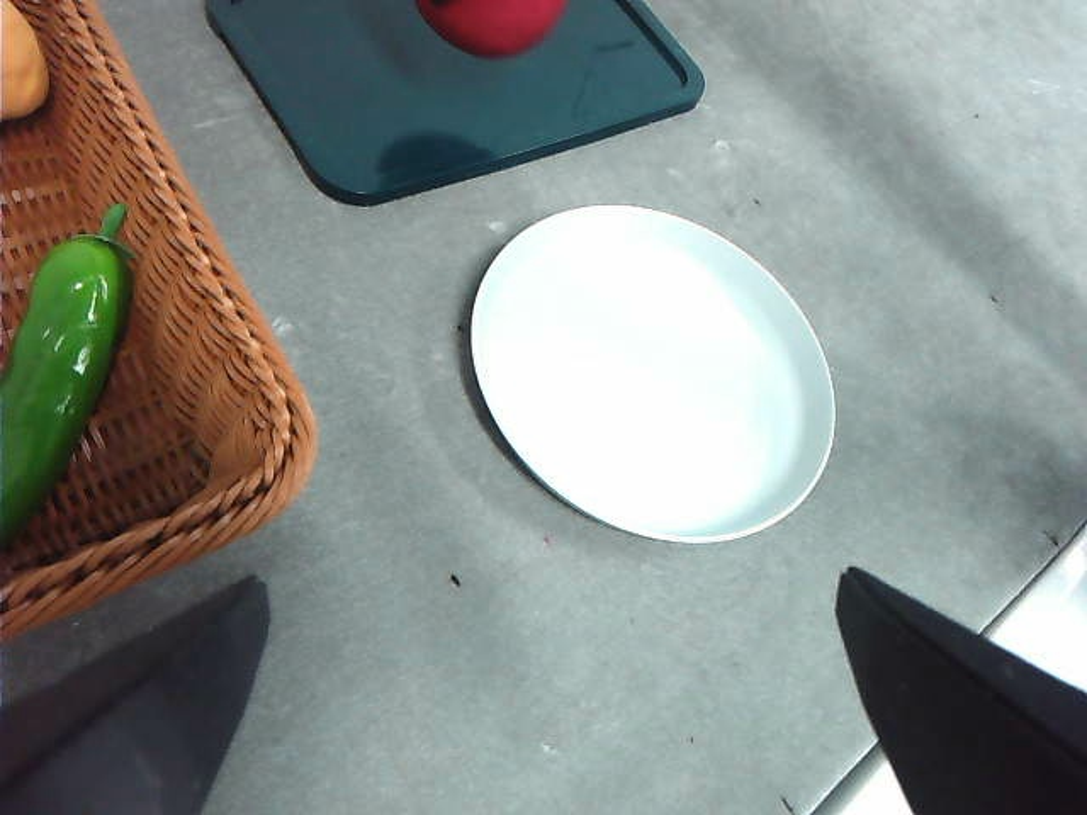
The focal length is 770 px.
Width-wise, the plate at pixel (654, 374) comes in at 0.186 m.
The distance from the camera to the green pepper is 0.269 m.
